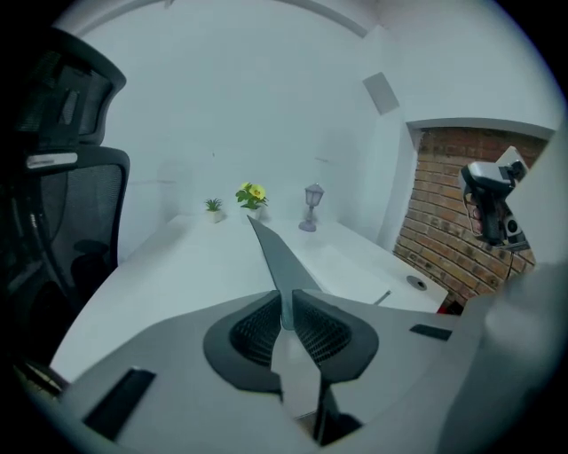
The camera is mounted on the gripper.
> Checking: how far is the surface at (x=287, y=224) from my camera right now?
0.556 meters
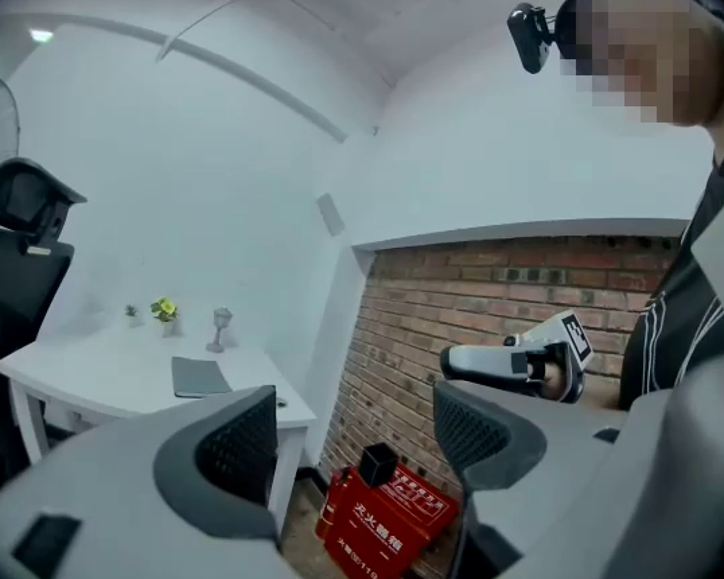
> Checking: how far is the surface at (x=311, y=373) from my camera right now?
0.958 meters
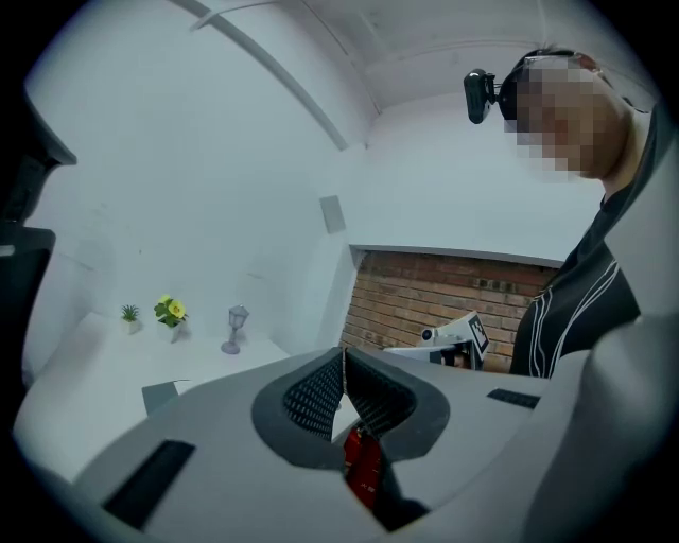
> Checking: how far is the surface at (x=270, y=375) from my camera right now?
0.069 meters
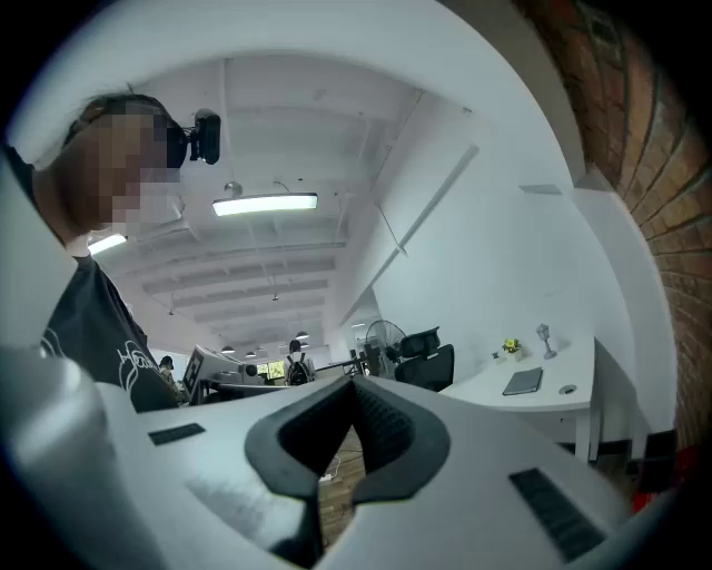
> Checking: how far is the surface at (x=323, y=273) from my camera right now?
4.436 meters
